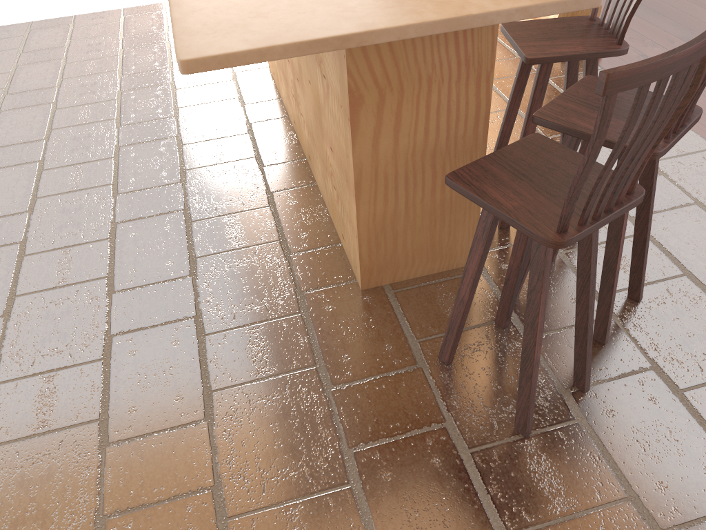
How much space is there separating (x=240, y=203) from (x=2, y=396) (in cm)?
143

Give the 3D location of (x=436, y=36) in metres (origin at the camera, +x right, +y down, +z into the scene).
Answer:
(0.28, -0.76, 2.03)

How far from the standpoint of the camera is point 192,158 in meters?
3.61

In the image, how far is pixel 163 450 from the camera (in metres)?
2.13

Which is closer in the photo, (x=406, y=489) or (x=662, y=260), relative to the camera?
(x=406, y=489)

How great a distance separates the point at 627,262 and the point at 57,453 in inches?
95.5

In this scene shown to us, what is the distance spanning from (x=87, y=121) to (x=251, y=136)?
1.17 m

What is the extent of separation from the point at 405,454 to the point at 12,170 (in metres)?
2.95

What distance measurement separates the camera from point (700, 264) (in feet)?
8.80

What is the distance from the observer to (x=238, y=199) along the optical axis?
3.26 meters

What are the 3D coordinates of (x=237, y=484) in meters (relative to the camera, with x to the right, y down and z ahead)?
(-0.38, 0.72, 2.02)

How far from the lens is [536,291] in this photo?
70.0 inches

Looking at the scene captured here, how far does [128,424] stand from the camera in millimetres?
2226

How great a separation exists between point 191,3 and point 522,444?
1.77 metres

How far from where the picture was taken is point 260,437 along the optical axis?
215 cm

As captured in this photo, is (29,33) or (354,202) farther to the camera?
(29,33)

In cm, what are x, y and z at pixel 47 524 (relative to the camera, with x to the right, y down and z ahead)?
(-98, 83, 195)

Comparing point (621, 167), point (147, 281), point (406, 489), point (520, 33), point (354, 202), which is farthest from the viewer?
point (147, 281)

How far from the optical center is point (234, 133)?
3.81 meters

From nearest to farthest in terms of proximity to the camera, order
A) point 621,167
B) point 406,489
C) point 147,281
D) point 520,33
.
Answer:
1. point 621,167
2. point 406,489
3. point 520,33
4. point 147,281

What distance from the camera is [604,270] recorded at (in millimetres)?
2217

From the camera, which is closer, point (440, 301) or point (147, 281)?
point (440, 301)

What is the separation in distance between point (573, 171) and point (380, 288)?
1.12 m
